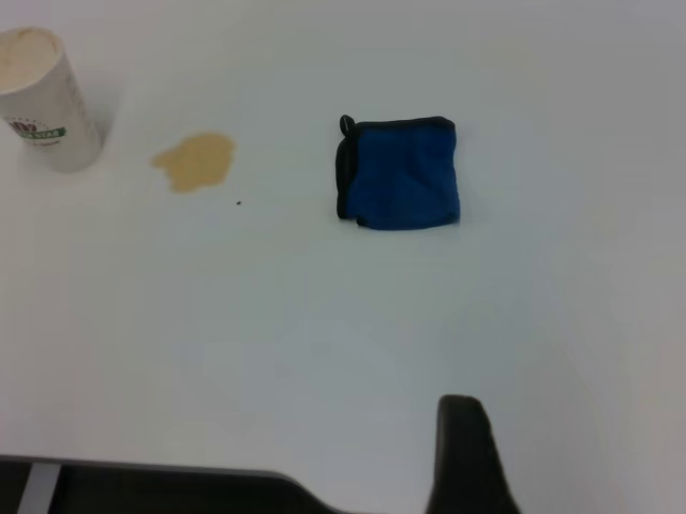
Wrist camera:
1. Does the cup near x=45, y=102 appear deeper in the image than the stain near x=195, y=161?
No
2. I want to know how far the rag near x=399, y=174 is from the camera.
Roughly 0.594 meters
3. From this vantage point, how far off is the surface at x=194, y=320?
Roughly 0.552 meters
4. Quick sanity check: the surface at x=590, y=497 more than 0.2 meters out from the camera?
Yes
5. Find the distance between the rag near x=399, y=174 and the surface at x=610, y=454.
Roughly 0.287 meters
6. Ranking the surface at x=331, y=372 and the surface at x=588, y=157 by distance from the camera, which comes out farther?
The surface at x=588, y=157
